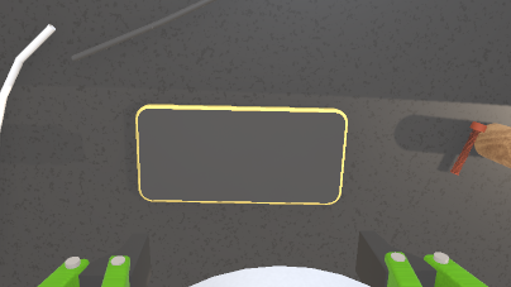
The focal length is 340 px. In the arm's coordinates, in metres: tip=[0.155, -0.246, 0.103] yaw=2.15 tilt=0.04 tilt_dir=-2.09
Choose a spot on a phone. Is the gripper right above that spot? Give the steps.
Phone: pixel (240, 154)
Spot straight below the gripper: (247, 168)
Gap right in the picture ~ -0.004 m
Gap up in the picture ~ 0.010 m
Picture right, in the arm's axes = (cos(yaw), sin(yaw)) = (cos(2.15), sin(2.15)) = (-0.547, 0.837)
Picture up, in the arm's axes = (-sin(yaw), cos(yaw)) = (-0.837, -0.547)
Move = gap right * picture right + gap up * picture up = -0.004 * (-0.547, 0.837) + 0.010 * (-0.837, -0.547) = (-0.006, -0.009) m
Target = tip + move = (0.155, -0.246) + (-0.006, -0.009) = (0.149, -0.255) m
Distance to move = sqrt((-0.006)**2 + (-0.009)**2) = 0.011 m
Lined up (within 0.02 m)? 0.011 < 0.02, so yes
